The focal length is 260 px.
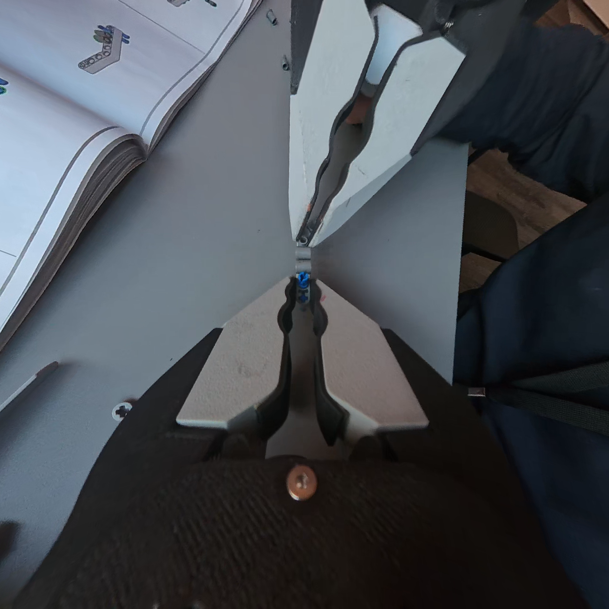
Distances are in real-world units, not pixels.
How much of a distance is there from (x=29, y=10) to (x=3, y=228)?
0.430 feet

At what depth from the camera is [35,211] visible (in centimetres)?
10.2

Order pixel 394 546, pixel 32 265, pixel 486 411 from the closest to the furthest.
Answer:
1. pixel 394 546
2. pixel 32 265
3. pixel 486 411

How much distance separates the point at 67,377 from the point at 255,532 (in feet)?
0.374

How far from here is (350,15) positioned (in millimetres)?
103

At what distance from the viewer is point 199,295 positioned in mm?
137

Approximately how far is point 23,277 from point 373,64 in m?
0.187

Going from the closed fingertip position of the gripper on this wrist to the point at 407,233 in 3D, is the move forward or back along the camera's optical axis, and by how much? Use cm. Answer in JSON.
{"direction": "forward", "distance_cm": 5.4}

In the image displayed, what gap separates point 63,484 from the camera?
0.330ft

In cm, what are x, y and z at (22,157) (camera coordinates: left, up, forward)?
(11.2, 5.8, 10.2)

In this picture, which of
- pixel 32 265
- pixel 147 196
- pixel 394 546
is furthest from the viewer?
pixel 147 196

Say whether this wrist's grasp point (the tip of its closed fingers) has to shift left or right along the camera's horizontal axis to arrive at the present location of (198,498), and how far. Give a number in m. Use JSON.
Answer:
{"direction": "left", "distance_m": 0.019}

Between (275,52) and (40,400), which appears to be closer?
(40,400)

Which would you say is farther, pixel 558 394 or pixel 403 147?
pixel 558 394

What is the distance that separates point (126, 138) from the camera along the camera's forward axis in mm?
122

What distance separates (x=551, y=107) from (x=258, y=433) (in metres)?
0.373

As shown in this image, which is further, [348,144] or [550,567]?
[348,144]

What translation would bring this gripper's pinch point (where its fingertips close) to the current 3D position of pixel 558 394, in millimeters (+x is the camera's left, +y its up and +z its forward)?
(-204, -87, 53)

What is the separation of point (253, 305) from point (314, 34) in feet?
0.376

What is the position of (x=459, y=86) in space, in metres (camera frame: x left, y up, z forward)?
(-0.067, 0.095, 0.111)

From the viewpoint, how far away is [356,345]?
0.289 feet

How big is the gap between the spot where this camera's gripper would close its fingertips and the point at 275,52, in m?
0.195

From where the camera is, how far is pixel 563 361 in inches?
8.46

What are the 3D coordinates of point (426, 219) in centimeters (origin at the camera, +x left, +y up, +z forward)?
(-10.5, 7.3, 21.9)

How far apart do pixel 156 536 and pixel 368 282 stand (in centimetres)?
16.3

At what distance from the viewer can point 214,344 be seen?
0.290 ft

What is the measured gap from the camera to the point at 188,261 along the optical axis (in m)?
0.139
